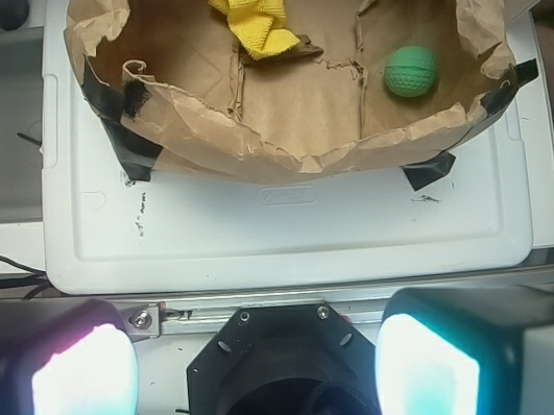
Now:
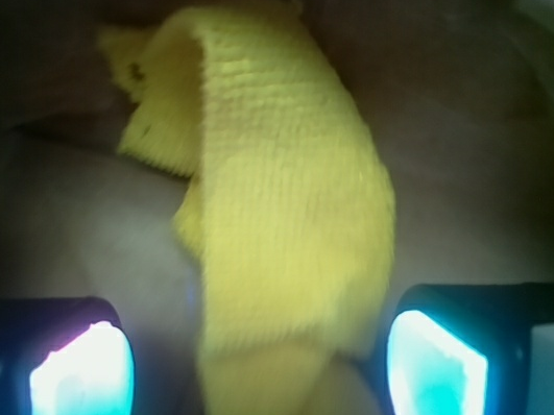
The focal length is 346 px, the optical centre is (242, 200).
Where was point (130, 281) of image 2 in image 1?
[199, 33]
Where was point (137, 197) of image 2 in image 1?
[192, 5]
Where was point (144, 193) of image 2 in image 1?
[195, 2]
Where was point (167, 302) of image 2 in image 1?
[214, 36]
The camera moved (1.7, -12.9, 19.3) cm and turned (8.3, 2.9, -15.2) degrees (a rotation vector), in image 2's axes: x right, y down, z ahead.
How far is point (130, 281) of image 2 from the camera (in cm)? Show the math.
Match in image 1: (199, 33)
Lens distortion: small
Without the rotation = (199, 33) rotated by (-8.3, -2.9, 15.2) degrees = (221, 83)
Shift in y = 83 − 281 = -198 px
Pixels from centre = 83 − 200 = -117 px
Depth = (focal length × move down − pixels from centre × move ahead) / shift = (346 × (-12.9) − (-117) × 19.3) / (-198) = (-4463.4 − (-2258.1)) / (-198) = -2205.3 / (-198) = 11.1 cm
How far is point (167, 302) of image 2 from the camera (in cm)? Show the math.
Match in image 1: (214, 36)
Lens distortion: small
Without the rotation = (214, 36) rotated by (-8.3, -2.9, 15.2) degrees = (234, 89)
Shift in y = 89 − 302 = -213 px
Pixels from centre = 89 − 200 = -111 px
Depth = (focal length × move down − pixels from centre × move ahead) / shift = (346 × (-12.9) − (-111) × 19.3) / (-213) = (-4463.4 − (-2142.3)) / (-213) = -2321.1 / (-213) = 10.9 cm
